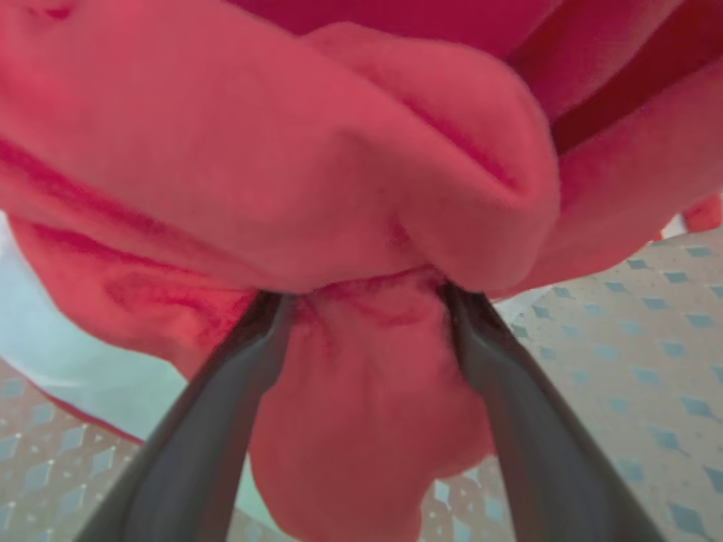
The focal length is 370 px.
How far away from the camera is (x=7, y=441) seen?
5.03 inches

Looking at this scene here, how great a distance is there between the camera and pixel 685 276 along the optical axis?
0.131 metres

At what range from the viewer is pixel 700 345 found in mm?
119

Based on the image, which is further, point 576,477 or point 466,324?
point 466,324

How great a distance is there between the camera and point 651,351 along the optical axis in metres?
0.130

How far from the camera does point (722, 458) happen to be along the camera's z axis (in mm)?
98

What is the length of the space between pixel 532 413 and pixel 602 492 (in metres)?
0.016

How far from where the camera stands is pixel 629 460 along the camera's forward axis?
0.375ft

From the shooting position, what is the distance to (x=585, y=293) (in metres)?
0.164

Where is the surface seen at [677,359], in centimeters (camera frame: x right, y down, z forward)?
(10.7, 3.0, 12.2)

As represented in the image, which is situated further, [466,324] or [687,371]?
[687,371]

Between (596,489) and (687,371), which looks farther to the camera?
(687,371)

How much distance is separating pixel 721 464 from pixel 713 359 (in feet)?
0.108

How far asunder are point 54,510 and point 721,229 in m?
0.258

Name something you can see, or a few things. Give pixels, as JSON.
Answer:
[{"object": "clothing", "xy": [256, 150]}]

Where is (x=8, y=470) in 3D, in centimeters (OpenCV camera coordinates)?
(-12.3, 7.0, 12.3)

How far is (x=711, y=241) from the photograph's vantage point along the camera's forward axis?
0.127 meters
